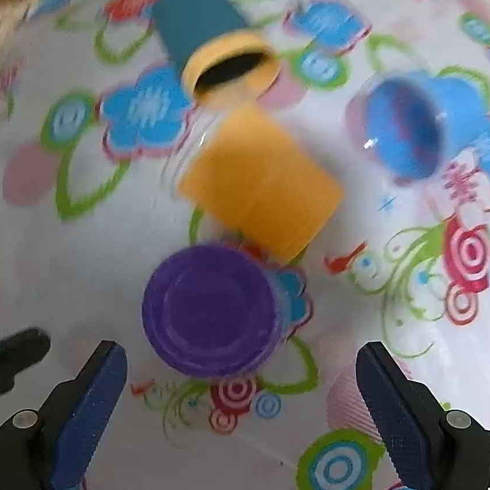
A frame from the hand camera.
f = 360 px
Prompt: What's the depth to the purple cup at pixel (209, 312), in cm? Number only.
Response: 13.4

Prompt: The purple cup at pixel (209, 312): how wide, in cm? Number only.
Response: 5.3

